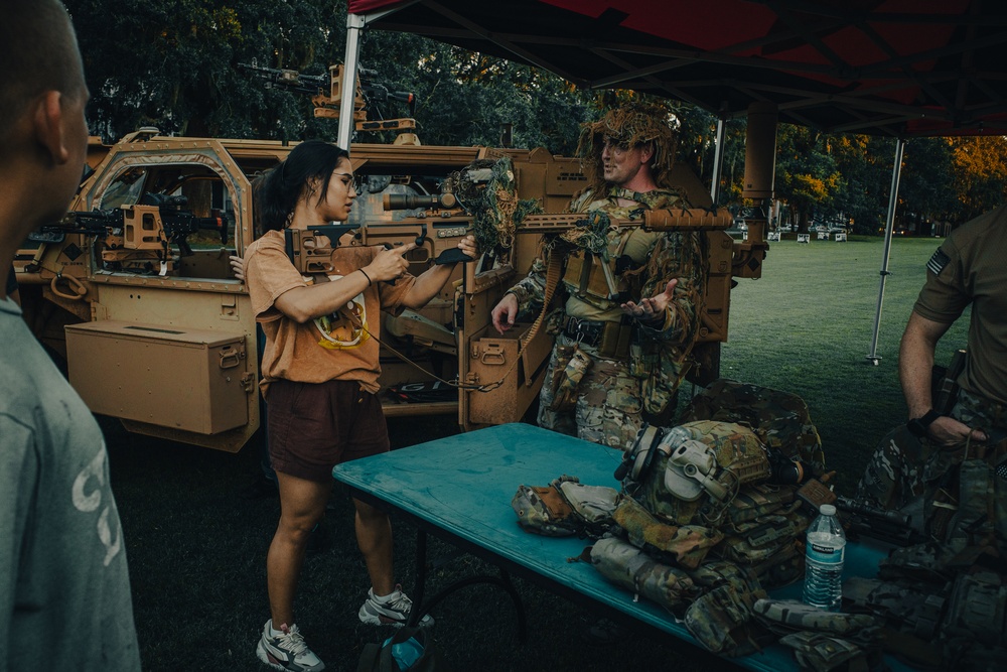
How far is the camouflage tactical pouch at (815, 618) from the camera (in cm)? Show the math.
Opposite edges: (754, 615), (878, 623)
Physical span ≈ 26.7 cm
Apparent span = √((878 - 754)² + (623 - 615)²) = 124 px
Focal length ≈ 750 px
Depth = focal length · physical span / apparent span = 750 · 26.7 / 124 = 161.5 cm
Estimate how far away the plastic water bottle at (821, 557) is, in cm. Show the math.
Opposite edges: (829, 504), (821, 608)
Physical span ≈ 24.9 cm
Apparent span = √((829 - 821)² + (608 - 504)²) = 104 px
Depth = focal length · physical span / apparent span = 750 · 24.9 / 104 = 179.6 cm
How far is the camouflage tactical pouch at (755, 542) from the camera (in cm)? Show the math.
Opposite edges: (717, 554), (806, 518)
Physical span ≈ 24.1 cm
Apparent span = √((806 - 717)² + (554 - 518)²) = 96 px
Depth = focal length · physical span / apparent span = 750 · 24.1 / 96 = 188.3 cm
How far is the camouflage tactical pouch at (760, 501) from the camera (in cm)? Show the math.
Opposite edges: (727, 511), (795, 492)
Physical span ≈ 18.2 cm
Apparent span = √((795 - 727)² + (511 - 492)²) = 71 px
Depth = focal length · physical span / apparent span = 750 · 18.2 / 71 = 192.3 cm
